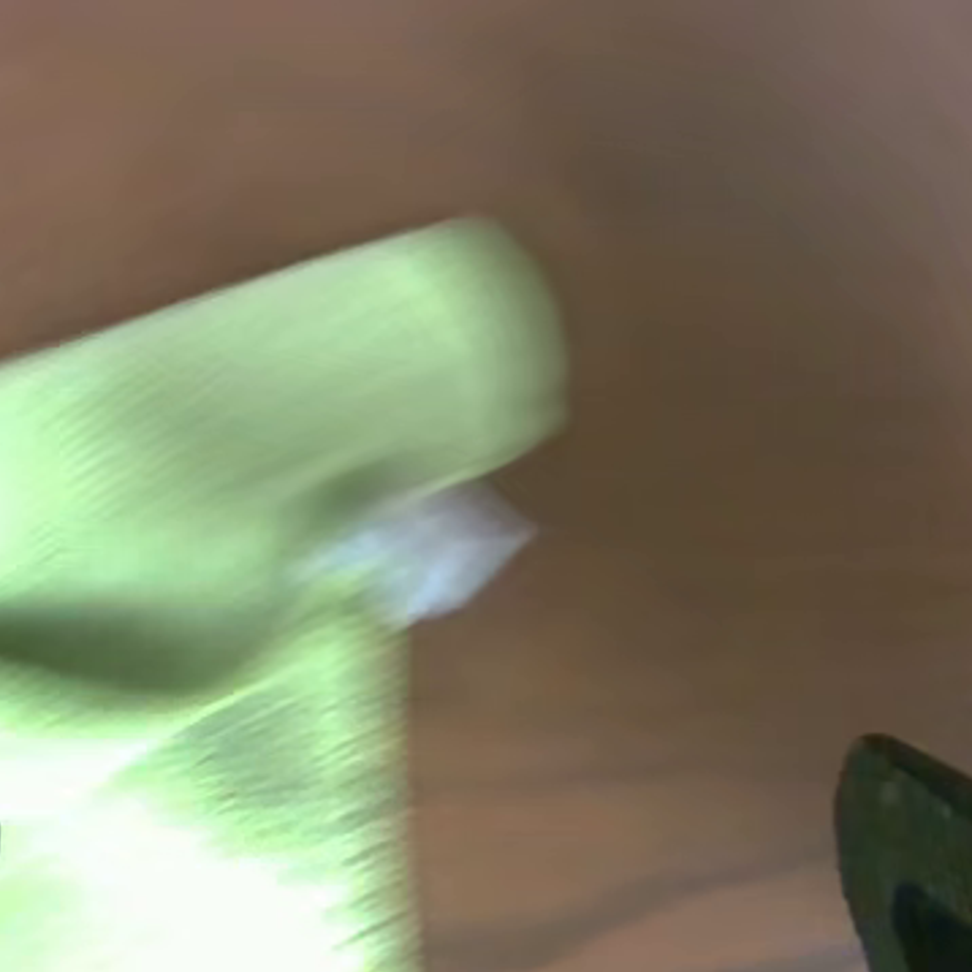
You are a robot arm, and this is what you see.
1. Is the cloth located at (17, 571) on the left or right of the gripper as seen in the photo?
Left.
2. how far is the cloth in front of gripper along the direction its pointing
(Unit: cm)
7.5 cm.
